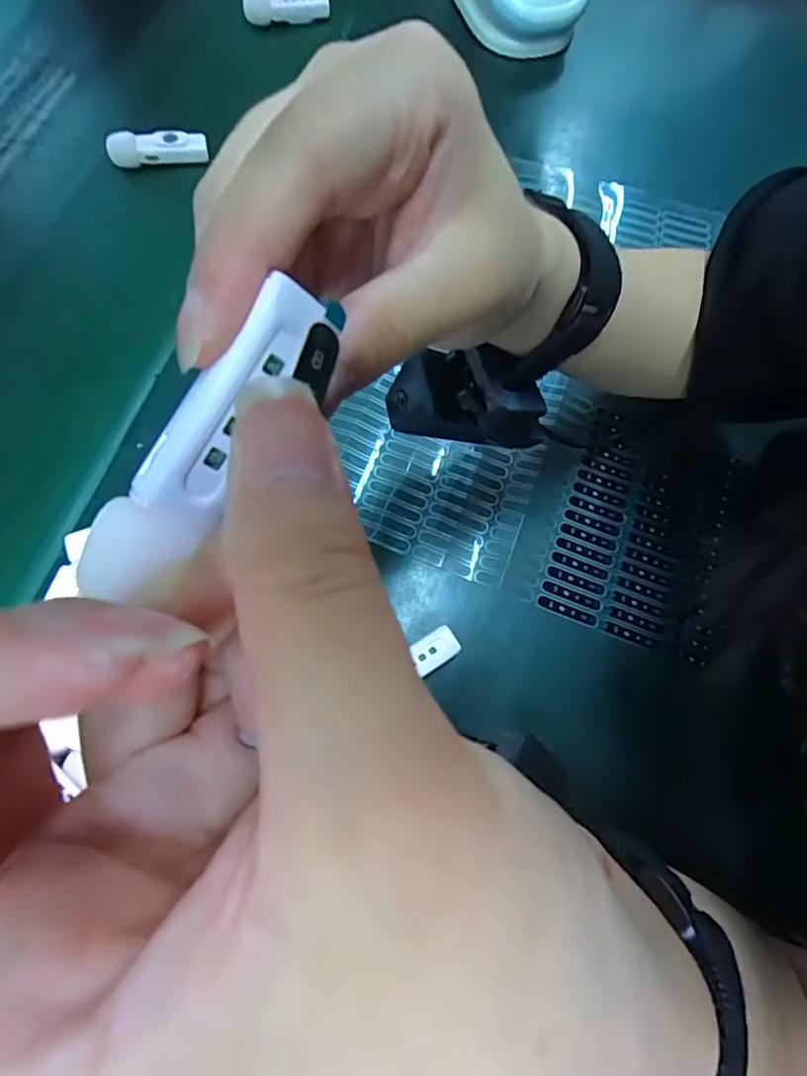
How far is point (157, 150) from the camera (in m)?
0.365
